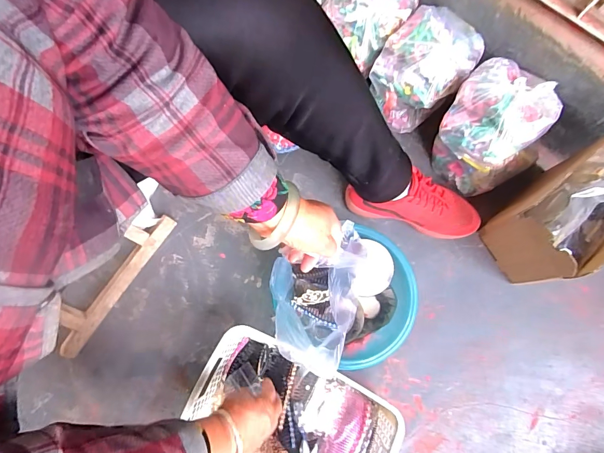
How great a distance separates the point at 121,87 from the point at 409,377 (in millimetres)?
607

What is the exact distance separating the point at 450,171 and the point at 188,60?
526mm

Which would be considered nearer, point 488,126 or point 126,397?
point 488,126

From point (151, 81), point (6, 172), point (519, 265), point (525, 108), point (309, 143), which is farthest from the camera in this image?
point (519, 265)

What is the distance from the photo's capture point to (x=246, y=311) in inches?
25.69

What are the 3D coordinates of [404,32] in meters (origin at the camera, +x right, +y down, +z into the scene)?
(0.165, -0.311, 0.586)

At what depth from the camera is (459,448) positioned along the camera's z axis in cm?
60.6

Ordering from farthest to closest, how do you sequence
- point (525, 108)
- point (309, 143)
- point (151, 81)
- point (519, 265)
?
point (519, 265), point (525, 108), point (309, 143), point (151, 81)

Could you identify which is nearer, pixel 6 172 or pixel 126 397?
pixel 6 172

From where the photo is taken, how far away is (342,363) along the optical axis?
563mm

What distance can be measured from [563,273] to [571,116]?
27.9 centimetres

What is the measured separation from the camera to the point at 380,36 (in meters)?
0.61

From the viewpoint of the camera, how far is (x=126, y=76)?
0.25 m

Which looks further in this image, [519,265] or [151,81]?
[519,265]

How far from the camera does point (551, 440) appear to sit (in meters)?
0.61

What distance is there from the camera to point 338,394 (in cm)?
58.8

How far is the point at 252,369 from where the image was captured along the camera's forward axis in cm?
61.5

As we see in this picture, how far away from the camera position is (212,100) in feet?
0.96

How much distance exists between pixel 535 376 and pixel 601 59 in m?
0.52

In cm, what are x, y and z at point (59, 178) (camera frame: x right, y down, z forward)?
(-14.1, -2.8, 21.2)

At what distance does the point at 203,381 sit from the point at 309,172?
40.2 cm

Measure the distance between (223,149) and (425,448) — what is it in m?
0.59

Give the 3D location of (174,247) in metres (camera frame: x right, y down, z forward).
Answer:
(-0.236, 0.039, 0.678)
